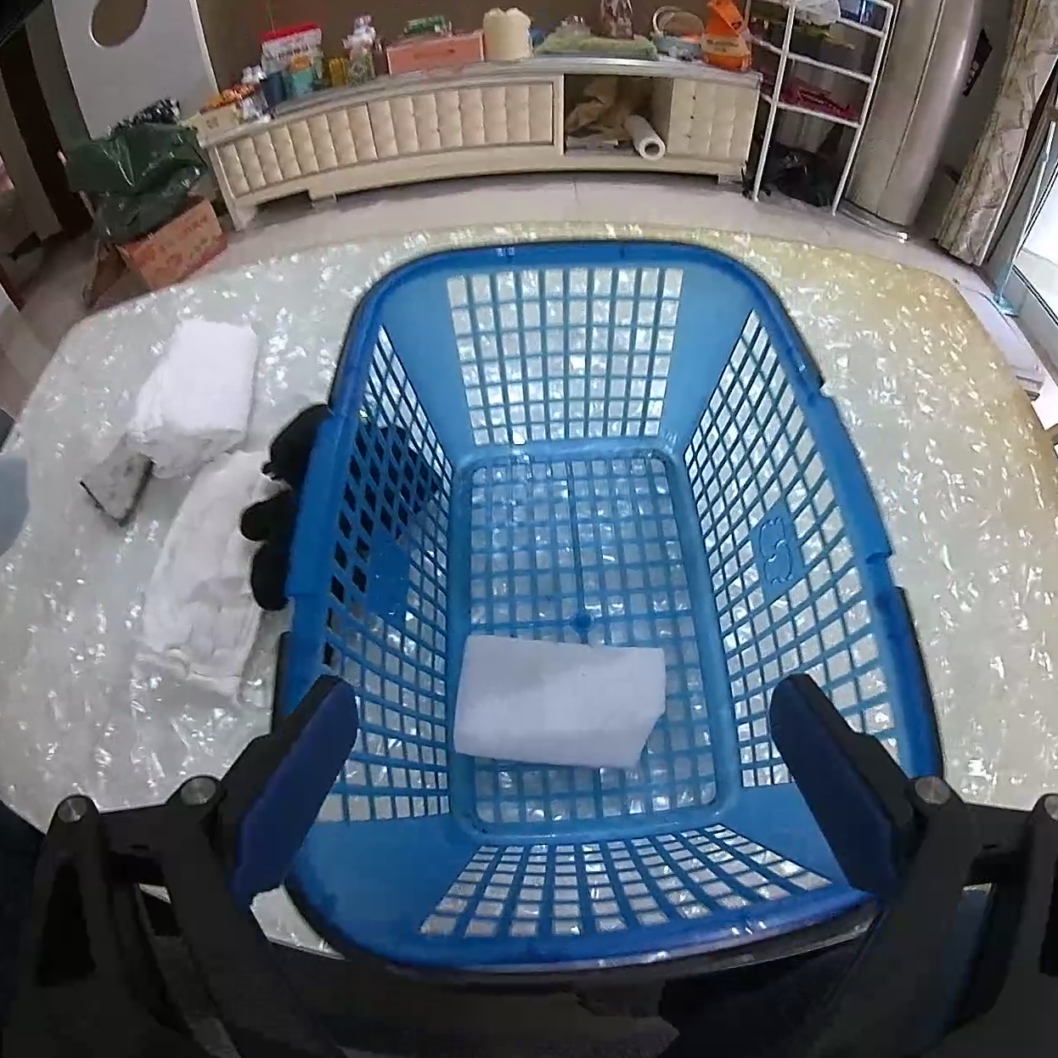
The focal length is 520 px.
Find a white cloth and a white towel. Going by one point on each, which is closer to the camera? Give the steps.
White cloth: at (191, 415), depth ≈ 28.4 cm
White towel: at (531, 699), depth ≈ 22.0 cm
Comparison: 22.0 < 28.4
Closer: white towel
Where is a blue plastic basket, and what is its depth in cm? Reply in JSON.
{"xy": [593, 439], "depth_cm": 30.3}
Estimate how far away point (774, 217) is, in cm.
127.8
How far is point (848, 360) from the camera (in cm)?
36.0
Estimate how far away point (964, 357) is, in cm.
37.7
